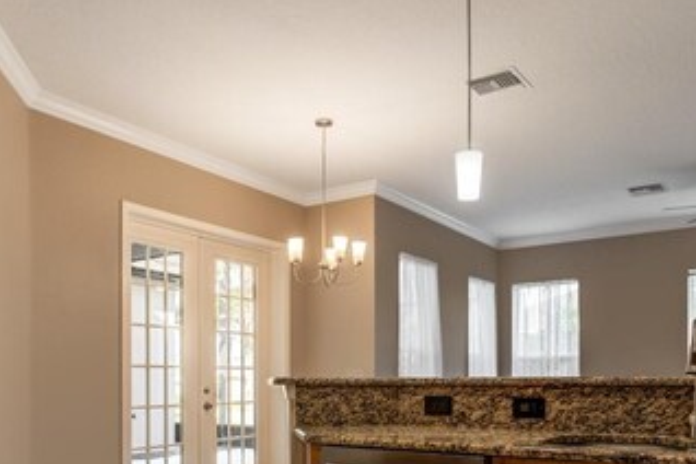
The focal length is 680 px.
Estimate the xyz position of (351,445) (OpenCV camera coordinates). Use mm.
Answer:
(12, 727, 2245)

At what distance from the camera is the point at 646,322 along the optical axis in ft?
26.9

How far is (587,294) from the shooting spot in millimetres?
8684

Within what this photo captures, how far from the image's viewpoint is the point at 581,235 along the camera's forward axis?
8.82 m

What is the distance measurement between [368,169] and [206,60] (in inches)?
94.6

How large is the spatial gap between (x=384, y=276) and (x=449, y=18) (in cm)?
333

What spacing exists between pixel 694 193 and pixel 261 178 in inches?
171

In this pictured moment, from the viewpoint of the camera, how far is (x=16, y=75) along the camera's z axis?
4121 millimetres

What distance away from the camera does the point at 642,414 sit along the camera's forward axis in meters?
2.29

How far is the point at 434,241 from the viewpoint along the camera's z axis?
303 inches

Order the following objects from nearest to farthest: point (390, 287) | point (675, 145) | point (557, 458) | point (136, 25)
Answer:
point (557, 458), point (136, 25), point (675, 145), point (390, 287)

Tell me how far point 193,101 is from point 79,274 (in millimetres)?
1386

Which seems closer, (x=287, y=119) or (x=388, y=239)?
(x=287, y=119)

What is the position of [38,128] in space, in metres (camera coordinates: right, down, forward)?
(-1.98, -0.65, 4.47)

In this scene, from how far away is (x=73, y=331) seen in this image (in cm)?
448

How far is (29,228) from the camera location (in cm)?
428

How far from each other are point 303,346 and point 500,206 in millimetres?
2757

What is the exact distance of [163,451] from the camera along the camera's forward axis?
16.9ft

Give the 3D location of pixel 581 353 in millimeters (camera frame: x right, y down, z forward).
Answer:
(2985, 1575, 8611)

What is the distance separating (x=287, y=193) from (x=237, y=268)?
957 mm

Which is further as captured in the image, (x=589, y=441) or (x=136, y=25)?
(x=136, y=25)

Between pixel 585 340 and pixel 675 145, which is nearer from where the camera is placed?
pixel 675 145

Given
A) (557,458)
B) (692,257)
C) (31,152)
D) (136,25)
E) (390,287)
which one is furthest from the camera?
(692,257)
